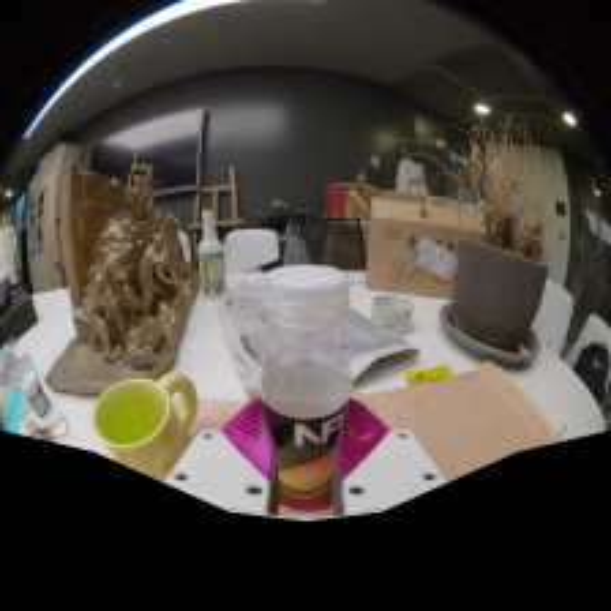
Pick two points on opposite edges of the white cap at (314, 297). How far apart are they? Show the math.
Real span ≈ 3.1 cm
Endpoints: (265, 297), (347, 297)
Span in the image = 347 - 265 = 82 px
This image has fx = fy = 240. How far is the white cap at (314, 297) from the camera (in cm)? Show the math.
Depth = focal length · real span / span in the image = 240 · 3.1 / 82 = 9.1 cm
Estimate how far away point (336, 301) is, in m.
0.09
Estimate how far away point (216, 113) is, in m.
1.61
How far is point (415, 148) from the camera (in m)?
2.11
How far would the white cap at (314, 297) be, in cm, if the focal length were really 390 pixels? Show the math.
Depth = focal length · real span / span in the image = 390 · 3.1 / 82 = 14.7 cm
